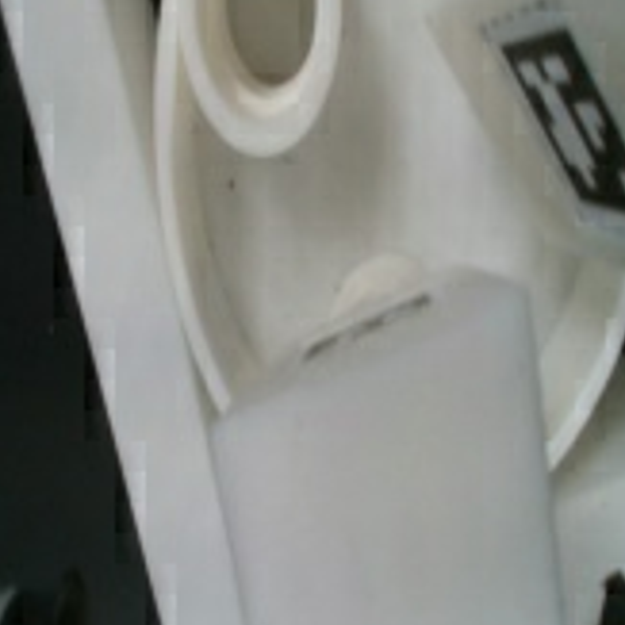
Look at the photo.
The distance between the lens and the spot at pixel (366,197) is fifteen centimetres.
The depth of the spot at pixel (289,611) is seven centimetres.
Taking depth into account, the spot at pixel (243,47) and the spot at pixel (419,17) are four centimetres apart.
